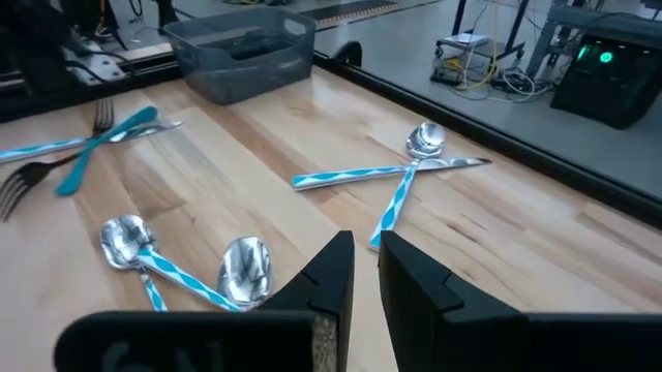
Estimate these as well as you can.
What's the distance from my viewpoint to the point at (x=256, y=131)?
That's 425 mm.
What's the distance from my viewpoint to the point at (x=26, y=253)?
That's 272 mm.
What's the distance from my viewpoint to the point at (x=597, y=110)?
That's 2140 mm.
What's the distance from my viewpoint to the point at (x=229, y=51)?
That's 580 mm.
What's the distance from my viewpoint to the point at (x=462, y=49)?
That's 2817 mm.
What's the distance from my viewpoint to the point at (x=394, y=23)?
That's 3762 mm.
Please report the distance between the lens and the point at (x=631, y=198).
Depth: 322 mm.
